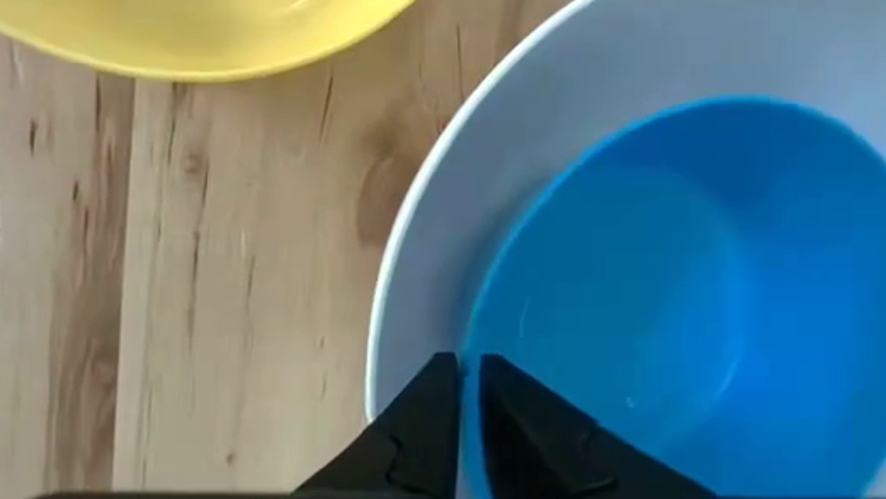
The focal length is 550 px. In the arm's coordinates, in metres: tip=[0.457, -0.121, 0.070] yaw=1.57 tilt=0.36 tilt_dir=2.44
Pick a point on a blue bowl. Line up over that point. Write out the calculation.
Blue bowl: pixel (706, 297)
Going straight down, the gripper lands at: (411, 343)
Gap right in the image ≈ 0.075 m
Gap up in the image ≈ 0.015 m
Image right, in the arm's axes = (cos(yaw), sin(yaw)) = (cos(1.57), sin(1.57)) = (0.001, 1.000)
Image up, in the arm's axes = (-sin(yaw), cos(yaw)) = (-1.000, 0.001)
Move = gap right × image right + gap up × image up = 0.075 × (0.001, 1.000) + 0.015 × (-1.000, 0.001) = (-0.015, 0.075) m
New position = tip + move = (0.457, -0.121) + (-0.015, 0.075) = (0.442, -0.046) m
Distance to move = √((-0.015)² + 0.075²) = 0.076 m
Lined up before moving (within 0.02 m)? 0.076 ≥ 0.02, so no
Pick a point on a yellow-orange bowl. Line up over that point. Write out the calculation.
Yellow-orange bowl: pixel (187, 31)
Going straight down, the gripper lands at: (411, 343)
Gap right in the image ≈ -0.056 m
Gap up in the image ≈ 0.078 m
Image right, in the arm's axes = (cos(yaw), sin(yaw)) = (cos(1.57), sin(1.57)) = (0.001, 1.000)
Image up, in the arm's axes = (-sin(yaw), cos(yaw)) = (-1.000, 0.001)
Move = gap right × image right + gap up × image up = -0.056 × (0.001, 1.000) + 0.078 × (-1.000, 0.001) = (-0.078, -0.056) m
New position = tip + move = (0.457, -0.121) + (-0.078, -0.056) = (0.379, -0.177) m
Distance to move = √((-0.078)² + (-0.056)²) = 0.096 m
Lined up before moving (within 0.02 m)? 0.096 ≥ 0.02, so no
